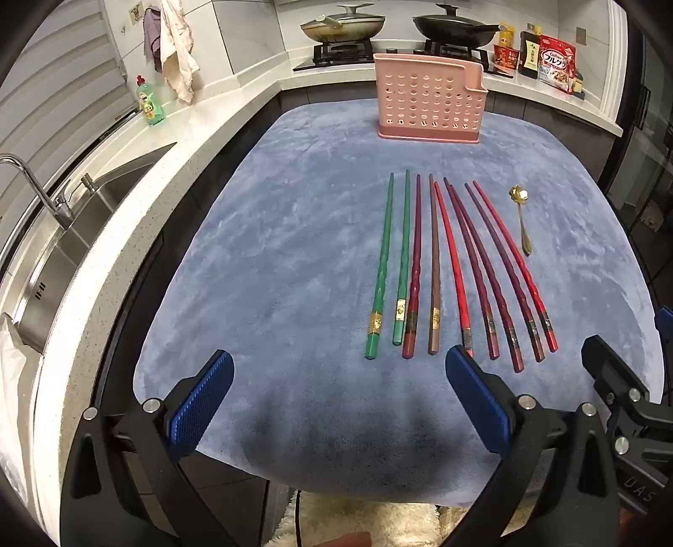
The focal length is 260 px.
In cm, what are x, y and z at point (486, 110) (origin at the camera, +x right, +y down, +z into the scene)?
(47.6, -51.7, 60.0)

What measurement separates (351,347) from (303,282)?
3.13 inches

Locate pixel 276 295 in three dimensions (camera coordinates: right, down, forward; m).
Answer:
(-0.058, 0.021, 0.240)

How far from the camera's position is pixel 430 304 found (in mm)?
215

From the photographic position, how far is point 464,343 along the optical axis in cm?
19.0

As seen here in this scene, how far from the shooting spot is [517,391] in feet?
0.523

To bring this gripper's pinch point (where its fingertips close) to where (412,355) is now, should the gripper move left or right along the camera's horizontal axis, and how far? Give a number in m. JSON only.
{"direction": "right", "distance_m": 0.060}

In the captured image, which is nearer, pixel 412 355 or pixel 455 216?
pixel 412 355

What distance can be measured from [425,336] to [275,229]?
19.9cm

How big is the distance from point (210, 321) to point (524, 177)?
469 millimetres

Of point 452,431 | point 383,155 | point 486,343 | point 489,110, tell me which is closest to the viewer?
point 452,431

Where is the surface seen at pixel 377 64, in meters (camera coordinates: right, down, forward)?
(0.060, -0.308, 0.286)

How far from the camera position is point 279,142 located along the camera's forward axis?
0.427 m

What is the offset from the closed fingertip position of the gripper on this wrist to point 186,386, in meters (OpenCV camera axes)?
(-0.055, 0.007, -0.053)

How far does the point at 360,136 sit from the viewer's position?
15.79 inches

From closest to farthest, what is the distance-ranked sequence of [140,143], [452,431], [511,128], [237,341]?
[452,431], [237,341], [511,128], [140,143]

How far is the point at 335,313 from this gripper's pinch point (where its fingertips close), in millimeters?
92

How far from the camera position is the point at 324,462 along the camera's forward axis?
154 mm

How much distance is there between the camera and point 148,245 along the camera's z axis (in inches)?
11.06

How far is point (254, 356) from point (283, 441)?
7.8 cm

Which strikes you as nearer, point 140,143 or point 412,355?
point 412,355

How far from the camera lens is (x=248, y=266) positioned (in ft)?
0.868

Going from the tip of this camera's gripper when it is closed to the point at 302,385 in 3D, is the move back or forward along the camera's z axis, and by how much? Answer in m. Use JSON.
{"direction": "forward", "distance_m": 0.060}

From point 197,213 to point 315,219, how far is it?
0.246 metres

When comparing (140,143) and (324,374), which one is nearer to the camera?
(324,374)

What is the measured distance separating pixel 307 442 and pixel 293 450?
0.013 meters

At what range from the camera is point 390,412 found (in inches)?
6.72
